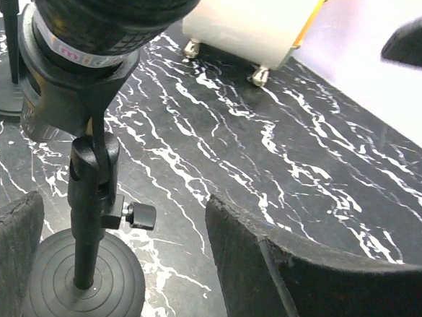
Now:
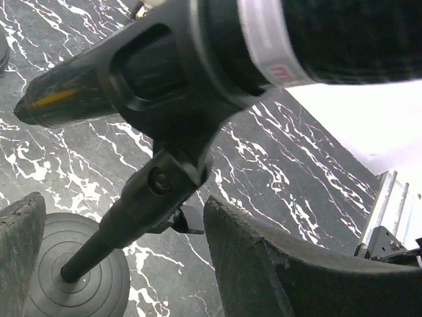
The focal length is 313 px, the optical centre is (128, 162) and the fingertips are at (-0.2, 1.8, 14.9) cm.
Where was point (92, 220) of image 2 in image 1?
[115, 237]
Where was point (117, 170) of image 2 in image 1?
[149, 191]
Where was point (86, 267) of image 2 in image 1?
[88, 273]
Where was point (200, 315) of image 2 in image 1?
out of view
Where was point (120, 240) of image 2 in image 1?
[87, 234]
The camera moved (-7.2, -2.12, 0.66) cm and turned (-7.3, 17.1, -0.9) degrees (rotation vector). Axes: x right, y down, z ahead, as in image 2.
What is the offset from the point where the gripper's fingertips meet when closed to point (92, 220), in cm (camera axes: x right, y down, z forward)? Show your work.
Match in image 1: (115, 237)
Lens distortion: small
With the camera's turn undone = (115, 237) rotated by (7.3, -17.1, 0.9) degrees = (18, 198)
Disparity in x = 18 - 92 = -74 px
Pixels from centre = 18 - 128 = -110 px
Depth = (focal length × move right - pixels from centre × move ahead) / disparity = (313 × (-7.2) - (-110) × 0.66) / (-74) = (-2253.6 - (-72.6)) / (-74) = -2181 / (-74) = 29.5 cm
Right of the camera = (x - centre x) × depth / focal length = (92 - 128) × 29.5 / 313 = -3.4 cm
Down from the camera = (y - centre y) × depth / focal length = (220 - 162) × 29.5 / 313 = 5.5 cm
From the fingertips = (right, down, depth) - fingertips = (-3.4, 5.5, 29.5) - (-0.2, 1.8, 14.9) = (-3.2, 3.7, 14.6) cm
Between the fingers? no
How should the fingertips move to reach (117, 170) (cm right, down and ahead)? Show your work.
Match in image 1: (149, 191)
Lens distortion: small
With the camera's turn undone = (149, 191) rotated by (7.3, -17.1, 0.9) degrees = (54, 151)
Disparity in x = 54 - 117 = -63 px
Pixels from centre = 54 - 128 = -74 px
Depth = (focal length × move right - pixels from centre × move ahead) / disparity = (313 × (-7.2) - (-74) × 0.66) / (-63) = (-2253.6 - (-48.84)) / (-63) = -2204.76 / (-63) = 35.0 cm
Right of the camera = (x - centre x) × depth / focal length = (117 - 128) × 35.0 / 313 = -1.2 cm
Down from the camera = (y - centre y) × depth / focal length = (170 - 162) × 35.0 / 313 = 0.9 cm
From the fingertips = (right, down, depth) - fingertips = (-1.2, 0.9, 35.0) - (-0.2, 1.8, 14.9) = (-1.0, -0.9, 20.1) cm
Between the fingers? no
